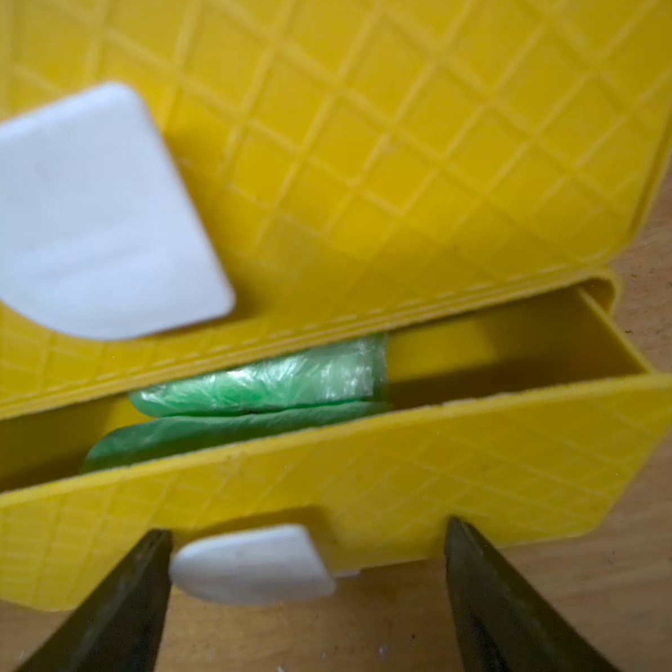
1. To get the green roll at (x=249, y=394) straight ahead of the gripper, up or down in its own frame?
Up
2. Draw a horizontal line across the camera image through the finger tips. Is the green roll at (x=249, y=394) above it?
Yep
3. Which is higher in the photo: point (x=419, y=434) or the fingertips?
Point (x=419, y=434)
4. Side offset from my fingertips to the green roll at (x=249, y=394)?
1.5 cm to the left
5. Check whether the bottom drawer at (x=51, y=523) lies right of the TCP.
Nope
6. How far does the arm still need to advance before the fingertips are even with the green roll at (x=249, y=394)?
2.5 cm
